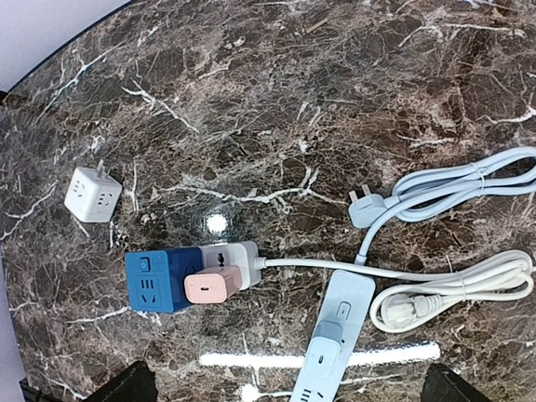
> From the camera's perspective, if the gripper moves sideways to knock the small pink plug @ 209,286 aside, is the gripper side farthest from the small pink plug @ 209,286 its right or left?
right
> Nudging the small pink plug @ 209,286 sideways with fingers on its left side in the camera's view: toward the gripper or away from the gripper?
toward the gripper
